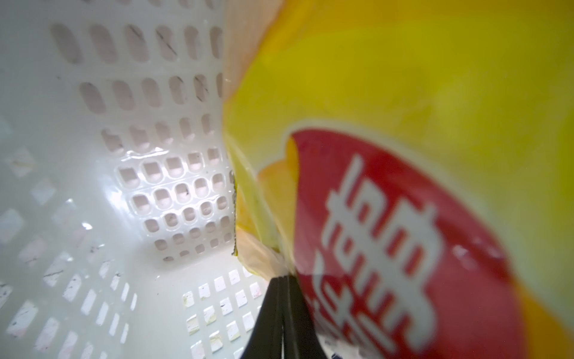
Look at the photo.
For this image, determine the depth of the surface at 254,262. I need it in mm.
116
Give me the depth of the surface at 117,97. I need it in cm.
8.2
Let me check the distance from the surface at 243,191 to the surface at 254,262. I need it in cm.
4.3
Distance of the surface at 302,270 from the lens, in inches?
3.1
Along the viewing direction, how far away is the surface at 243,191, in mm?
98
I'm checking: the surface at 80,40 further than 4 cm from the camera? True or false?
True.
